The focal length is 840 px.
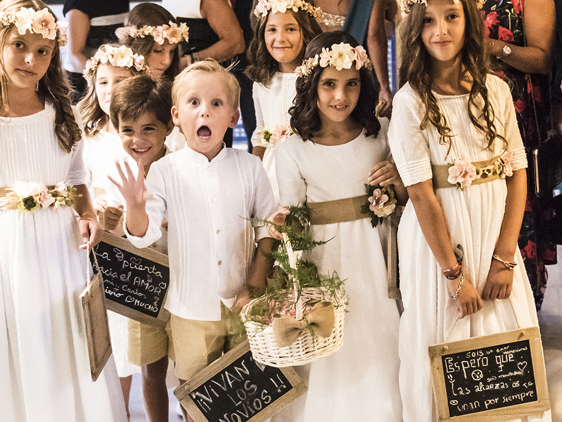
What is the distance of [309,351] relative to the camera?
2.35 metres

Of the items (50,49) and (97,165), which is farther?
(97,165)

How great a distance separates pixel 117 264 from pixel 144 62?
92 centimetres

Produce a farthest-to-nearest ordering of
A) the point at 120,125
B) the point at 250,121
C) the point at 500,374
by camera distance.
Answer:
the point at 250,121 → the point at 120,125 → the point at 500,374

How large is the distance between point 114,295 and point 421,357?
978 millimetres

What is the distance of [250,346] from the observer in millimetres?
2519

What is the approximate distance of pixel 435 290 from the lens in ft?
8.32

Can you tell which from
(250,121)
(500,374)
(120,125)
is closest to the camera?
(500,374)

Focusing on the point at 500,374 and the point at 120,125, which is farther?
the point at 120,125

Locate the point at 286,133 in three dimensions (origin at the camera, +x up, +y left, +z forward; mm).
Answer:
(293, -22, 3180)

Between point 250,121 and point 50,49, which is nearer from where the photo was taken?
point 50,49

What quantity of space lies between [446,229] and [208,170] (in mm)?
747

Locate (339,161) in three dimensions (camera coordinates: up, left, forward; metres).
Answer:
(0.16, -0.18, 2.64)

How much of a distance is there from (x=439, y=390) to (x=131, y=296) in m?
1.00

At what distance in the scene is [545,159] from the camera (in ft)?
12.4

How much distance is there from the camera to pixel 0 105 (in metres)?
2.55

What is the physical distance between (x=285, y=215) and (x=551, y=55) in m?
1.49

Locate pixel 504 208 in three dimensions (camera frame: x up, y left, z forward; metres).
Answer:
(0.01, -0.69, 2.53)

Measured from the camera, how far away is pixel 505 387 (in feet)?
8.02

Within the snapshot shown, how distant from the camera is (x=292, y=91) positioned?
3285 millimetres

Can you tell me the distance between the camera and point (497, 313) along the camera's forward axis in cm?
253

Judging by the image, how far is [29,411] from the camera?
2.58 meters

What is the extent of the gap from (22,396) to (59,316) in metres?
0.27
